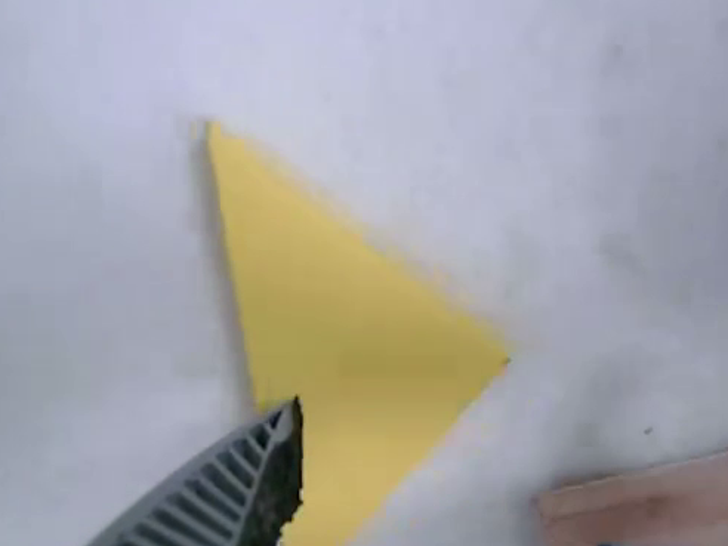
distant one of the point at (665, 141), the point at (477, 472): the point at (477, 472)
distance camera to the point at (339, 54): 0.116 m
viewer distance to the square wooden tray @ (576, 534): 0.139 m
estimated depth of the point at (215, 314): 0.133 m
estimated depth of the point at (545, 533): 0.141 m
